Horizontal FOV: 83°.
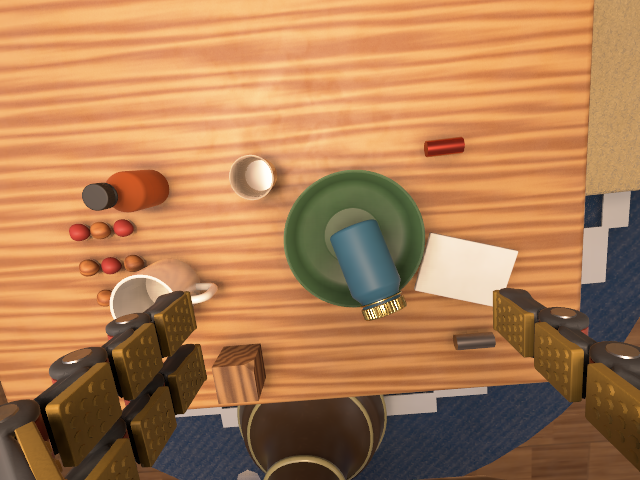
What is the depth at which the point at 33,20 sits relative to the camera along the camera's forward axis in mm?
481

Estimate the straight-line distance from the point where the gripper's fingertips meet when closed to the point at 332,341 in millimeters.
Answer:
424

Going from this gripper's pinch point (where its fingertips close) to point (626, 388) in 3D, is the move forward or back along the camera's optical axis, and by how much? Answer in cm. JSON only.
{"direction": "back", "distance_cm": 7.5}

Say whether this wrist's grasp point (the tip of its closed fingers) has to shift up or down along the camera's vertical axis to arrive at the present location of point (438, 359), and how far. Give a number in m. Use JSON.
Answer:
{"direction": "down", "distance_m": 0.151}

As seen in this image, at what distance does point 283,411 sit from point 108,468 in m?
1.159

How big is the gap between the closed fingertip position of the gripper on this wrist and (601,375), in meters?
0.094

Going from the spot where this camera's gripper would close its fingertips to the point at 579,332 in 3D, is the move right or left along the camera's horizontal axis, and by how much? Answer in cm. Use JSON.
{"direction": "right", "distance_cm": 7.4}

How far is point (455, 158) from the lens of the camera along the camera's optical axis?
0.502 metres

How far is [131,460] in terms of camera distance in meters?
0.112

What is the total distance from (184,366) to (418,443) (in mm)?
1585

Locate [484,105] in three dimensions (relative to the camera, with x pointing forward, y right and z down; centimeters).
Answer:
(48.6, 22.0, -18.0)

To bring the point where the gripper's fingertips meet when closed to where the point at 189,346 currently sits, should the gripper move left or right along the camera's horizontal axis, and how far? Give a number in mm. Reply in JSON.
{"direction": "left", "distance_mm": 69}

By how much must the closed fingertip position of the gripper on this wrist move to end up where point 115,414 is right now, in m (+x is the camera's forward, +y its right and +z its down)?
(-0.058, -0.070, 0.014)

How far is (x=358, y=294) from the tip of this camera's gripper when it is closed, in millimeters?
297

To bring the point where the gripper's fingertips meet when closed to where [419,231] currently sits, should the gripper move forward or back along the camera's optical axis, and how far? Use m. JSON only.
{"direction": "forward", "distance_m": 0.322}

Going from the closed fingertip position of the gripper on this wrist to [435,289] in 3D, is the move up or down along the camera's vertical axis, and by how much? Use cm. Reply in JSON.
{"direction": "down", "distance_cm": 3.6}

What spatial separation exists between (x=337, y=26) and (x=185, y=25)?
20.0cm

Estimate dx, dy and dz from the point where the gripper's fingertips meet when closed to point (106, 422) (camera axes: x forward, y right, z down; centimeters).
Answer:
(-6.3, -7.0, 1.4)

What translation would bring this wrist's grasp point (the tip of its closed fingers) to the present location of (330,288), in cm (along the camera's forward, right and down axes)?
(36.0, 0.5, 3.3)

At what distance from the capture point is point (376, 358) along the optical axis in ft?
1.883
